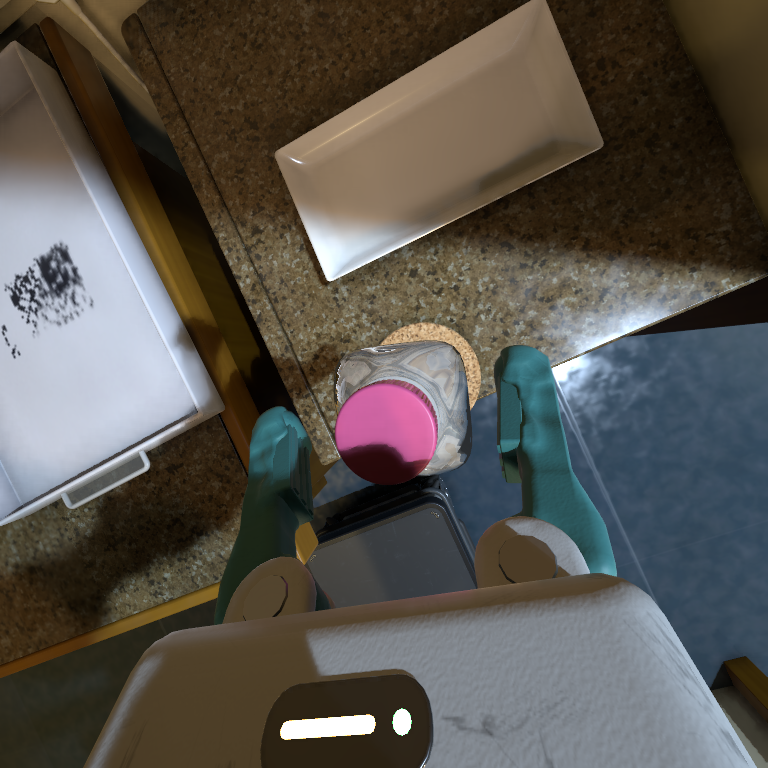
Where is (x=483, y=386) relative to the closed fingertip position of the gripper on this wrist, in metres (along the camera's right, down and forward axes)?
(0.084, -0.004, 0.178)

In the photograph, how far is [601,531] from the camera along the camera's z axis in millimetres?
60

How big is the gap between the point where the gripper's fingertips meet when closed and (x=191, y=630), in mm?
84

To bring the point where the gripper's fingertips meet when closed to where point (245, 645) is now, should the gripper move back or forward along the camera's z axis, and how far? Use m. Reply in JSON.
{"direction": "back", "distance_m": 0.077}

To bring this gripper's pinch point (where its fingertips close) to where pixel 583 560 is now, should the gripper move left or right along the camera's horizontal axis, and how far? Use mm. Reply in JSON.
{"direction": "right", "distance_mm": 29}

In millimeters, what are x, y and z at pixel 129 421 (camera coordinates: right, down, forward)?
(-238, 35, 317)

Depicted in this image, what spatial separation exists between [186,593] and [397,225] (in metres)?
0.398

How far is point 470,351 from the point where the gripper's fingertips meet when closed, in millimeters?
189

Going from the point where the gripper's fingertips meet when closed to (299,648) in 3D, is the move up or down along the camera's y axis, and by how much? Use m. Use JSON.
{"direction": "down", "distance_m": 0.028}

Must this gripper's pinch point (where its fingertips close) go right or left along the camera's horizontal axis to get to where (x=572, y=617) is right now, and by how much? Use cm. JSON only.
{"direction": "right", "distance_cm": 1.7}

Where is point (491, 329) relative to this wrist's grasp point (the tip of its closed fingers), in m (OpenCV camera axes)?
(0.090, -0.054, 0.173)

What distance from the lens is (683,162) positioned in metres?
0.262

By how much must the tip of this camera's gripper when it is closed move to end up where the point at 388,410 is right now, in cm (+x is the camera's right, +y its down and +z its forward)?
(-0.3, 0.1, -2.4)

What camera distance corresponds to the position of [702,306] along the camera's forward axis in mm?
479

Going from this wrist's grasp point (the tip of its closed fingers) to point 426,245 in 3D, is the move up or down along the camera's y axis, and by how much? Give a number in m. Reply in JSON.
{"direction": "up", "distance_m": 0.128}

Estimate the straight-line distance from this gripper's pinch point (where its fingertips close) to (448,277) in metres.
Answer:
0.208

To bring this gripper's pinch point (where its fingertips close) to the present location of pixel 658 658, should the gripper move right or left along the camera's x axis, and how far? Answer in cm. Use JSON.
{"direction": "right", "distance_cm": 2.3}

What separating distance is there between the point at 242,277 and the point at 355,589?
2.688 feet

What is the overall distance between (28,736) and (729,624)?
2624 millimetres

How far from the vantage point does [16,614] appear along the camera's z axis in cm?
36.5
